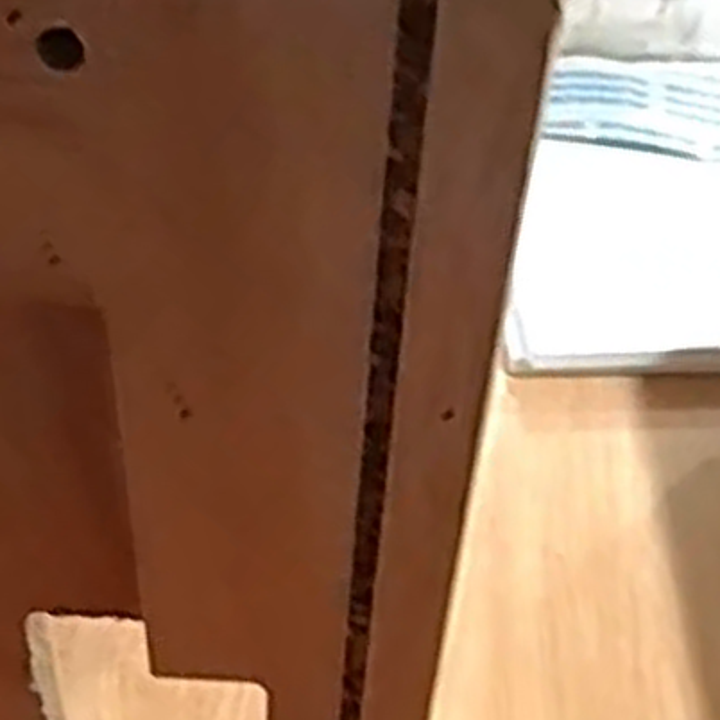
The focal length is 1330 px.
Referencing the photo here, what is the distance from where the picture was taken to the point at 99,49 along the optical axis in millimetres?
142

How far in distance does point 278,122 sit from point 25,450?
8.2 centimetres

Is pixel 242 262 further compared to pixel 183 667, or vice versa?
pixel 183 667

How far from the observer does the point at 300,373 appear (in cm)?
17.3

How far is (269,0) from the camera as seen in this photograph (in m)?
0.137

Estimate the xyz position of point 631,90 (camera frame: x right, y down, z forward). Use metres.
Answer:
(0.221, -0.218, 1.104)

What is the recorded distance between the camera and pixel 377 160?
0.149m

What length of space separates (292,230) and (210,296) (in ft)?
0.051

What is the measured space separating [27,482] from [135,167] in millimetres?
76

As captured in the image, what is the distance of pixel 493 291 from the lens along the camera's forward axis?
16.3cm

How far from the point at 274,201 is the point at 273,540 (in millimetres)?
66

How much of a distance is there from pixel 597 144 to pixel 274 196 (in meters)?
0.942

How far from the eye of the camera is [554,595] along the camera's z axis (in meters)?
0.778

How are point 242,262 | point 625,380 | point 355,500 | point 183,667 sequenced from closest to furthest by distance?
1. point 242,262
2. point 355,500
3. point 183,667
4. point 625,380

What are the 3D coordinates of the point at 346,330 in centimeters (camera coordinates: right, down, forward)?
(-0.2, -0.4, 16.6)

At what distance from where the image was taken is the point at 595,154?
1052 millimetres

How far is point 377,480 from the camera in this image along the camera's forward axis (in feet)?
0.622

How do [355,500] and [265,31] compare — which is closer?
[265,31]

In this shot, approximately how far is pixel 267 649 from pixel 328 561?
0.089ft

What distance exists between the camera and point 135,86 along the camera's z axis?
5.71 inches

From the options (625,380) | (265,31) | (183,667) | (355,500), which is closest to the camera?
(265,31)

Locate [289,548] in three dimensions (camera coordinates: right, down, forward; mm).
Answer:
(-11, 29, 203)
